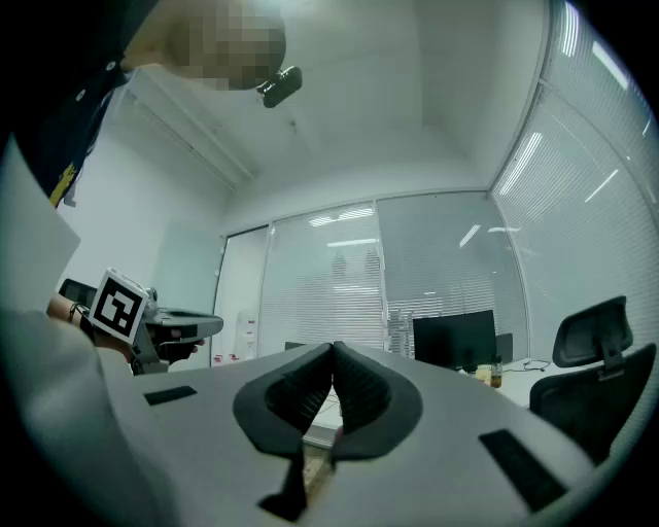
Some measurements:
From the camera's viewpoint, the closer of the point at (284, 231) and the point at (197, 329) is the point at (197, 329).
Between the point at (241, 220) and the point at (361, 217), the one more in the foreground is the point at (361, 217).
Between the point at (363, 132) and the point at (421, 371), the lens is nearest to the point at (421, 371).
